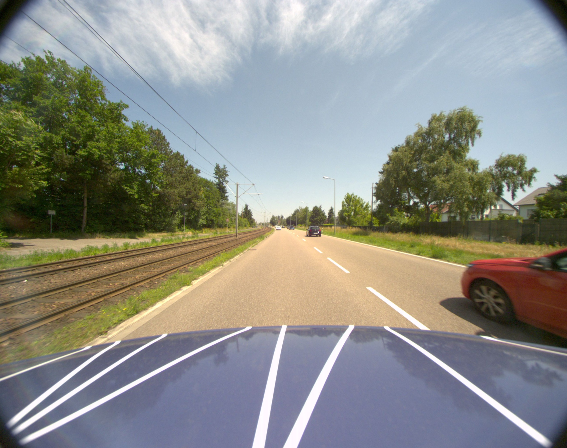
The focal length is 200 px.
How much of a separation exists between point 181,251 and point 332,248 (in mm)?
10195

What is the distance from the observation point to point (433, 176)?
74.7 feet

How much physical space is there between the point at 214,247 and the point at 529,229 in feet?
76.9

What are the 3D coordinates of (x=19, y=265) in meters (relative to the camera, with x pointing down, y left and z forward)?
(1.48, 10.04, 7.54)

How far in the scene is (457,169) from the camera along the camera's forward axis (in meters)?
20.4

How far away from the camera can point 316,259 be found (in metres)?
9.63

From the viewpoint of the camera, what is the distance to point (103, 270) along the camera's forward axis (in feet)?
24.7

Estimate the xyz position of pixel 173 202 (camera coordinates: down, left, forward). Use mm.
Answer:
(-3798, 17641, 31541)

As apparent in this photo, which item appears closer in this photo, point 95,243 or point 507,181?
point 95,243

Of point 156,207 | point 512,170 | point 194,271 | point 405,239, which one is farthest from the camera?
point 156,207

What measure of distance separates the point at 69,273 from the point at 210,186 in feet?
131

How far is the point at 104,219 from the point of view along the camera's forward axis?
24201mm

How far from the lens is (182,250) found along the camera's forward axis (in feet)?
43.8

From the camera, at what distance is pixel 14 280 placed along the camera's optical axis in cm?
628

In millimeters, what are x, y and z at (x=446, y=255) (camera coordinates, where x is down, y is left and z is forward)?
(1460, -8000, 9833)

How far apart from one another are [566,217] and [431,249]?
437 inches

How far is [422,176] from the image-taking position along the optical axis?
22.3m

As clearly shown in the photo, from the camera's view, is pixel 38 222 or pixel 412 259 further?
pixel 38 222

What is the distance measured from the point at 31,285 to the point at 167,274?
3.46 meters

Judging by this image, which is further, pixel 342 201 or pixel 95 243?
pixel 342 201

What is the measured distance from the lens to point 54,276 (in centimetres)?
637

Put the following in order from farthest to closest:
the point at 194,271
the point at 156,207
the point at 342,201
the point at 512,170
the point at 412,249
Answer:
1. the point at 342,201
2. the point at 156,207
3. the point at 512,170
4. the point at 412,249
5. the point at 194,271

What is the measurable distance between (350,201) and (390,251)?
4754 centimetres
